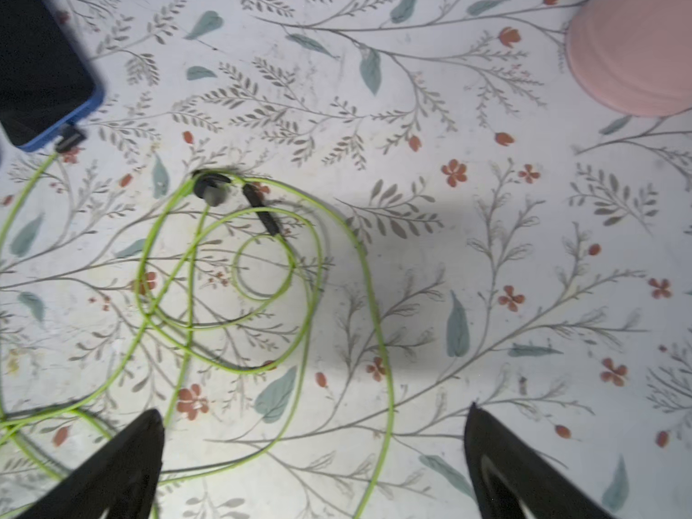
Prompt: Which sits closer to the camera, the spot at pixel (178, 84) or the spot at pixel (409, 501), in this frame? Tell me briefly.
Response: The spot at pixel (409, 501), it seems.

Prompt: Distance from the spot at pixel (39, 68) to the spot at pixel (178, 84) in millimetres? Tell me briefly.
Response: approx 101 mm

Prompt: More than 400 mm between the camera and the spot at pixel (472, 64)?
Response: No

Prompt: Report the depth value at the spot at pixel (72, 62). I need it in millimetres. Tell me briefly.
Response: Close to 200 mm.

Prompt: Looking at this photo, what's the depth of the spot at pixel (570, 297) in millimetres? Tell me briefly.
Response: Close to 192 mm.

